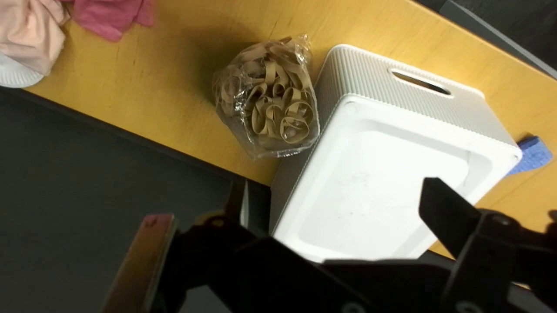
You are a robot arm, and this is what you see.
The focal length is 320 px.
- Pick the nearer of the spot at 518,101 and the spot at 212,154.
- Looks like the spot at 518,101.
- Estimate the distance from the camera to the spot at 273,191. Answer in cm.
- About 67.9 centimeters from the camera.
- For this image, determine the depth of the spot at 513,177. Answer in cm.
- About 64.3 centimeters.
